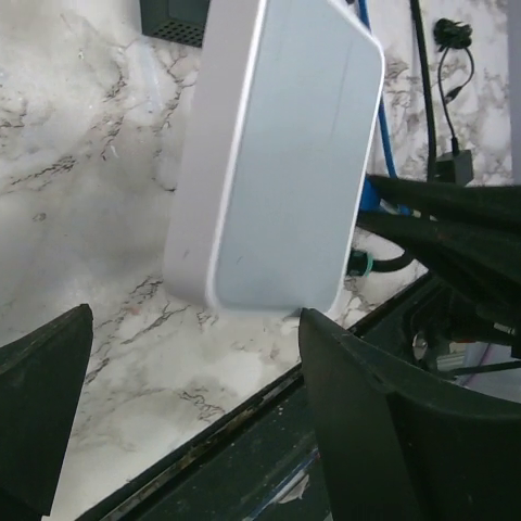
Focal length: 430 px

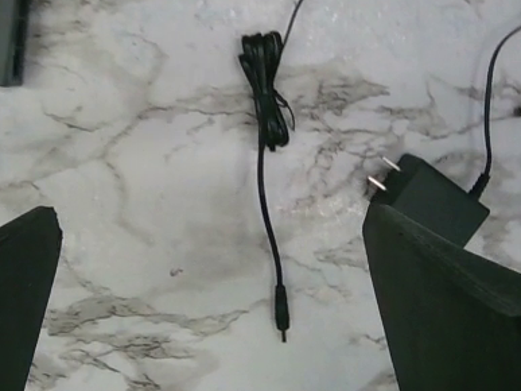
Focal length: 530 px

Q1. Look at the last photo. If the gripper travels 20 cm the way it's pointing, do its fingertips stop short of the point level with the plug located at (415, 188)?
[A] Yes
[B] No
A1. [B] No

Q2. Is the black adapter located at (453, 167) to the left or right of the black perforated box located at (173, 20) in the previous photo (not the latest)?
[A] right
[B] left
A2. [A] right

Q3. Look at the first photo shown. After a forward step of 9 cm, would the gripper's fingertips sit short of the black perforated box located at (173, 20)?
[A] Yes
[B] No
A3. [A] Yes

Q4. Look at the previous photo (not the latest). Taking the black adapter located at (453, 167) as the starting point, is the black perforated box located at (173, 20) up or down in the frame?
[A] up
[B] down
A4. [A] up

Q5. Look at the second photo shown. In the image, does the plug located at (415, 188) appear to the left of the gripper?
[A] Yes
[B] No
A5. [B] No

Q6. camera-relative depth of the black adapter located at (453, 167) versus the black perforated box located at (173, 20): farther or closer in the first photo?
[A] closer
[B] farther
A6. [B] farther

